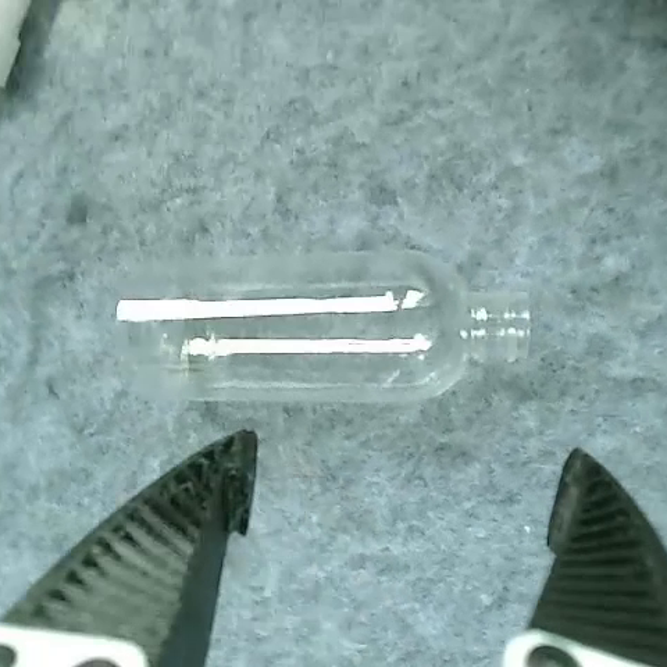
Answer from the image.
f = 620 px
| the bottle at 346,327 max extent | 0.134 m. |
| estimated width of the bottle at 346,327 | 0.047 m. |
